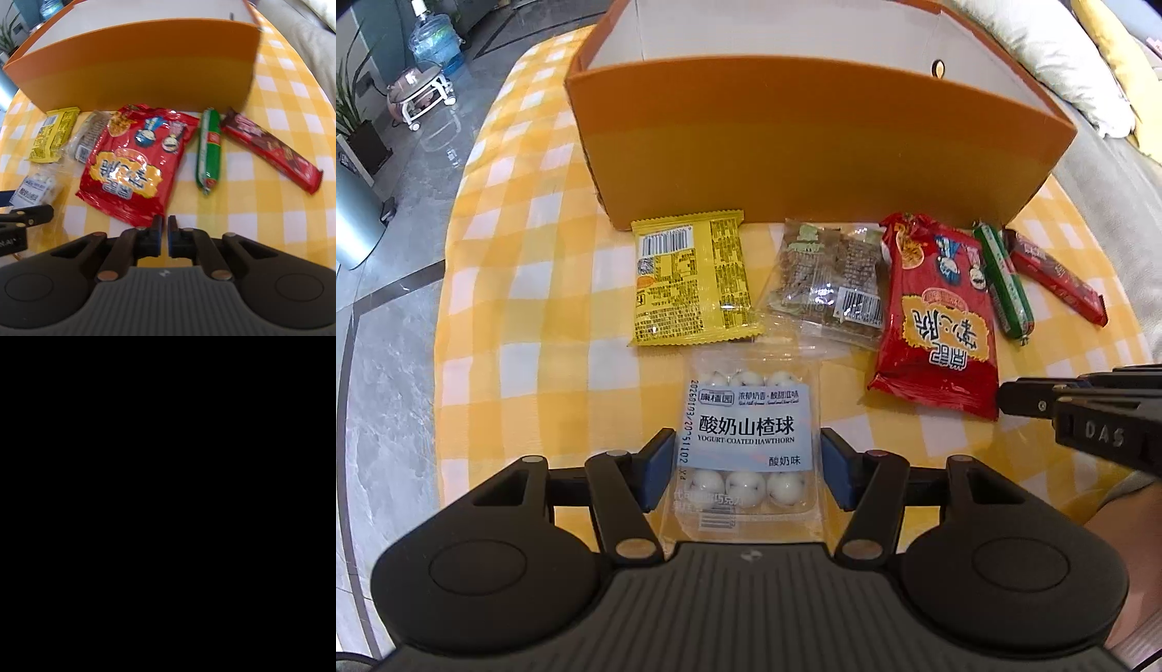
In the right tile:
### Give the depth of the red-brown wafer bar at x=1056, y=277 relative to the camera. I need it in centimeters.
About 21.8 centimeters.

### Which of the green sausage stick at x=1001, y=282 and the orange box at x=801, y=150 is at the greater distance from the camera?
The green sausage stick, I'd say.

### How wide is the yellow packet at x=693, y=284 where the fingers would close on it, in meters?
Close to 0.060 meters.

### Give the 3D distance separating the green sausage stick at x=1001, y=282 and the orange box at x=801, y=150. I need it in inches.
Approximately 6.0 inches.

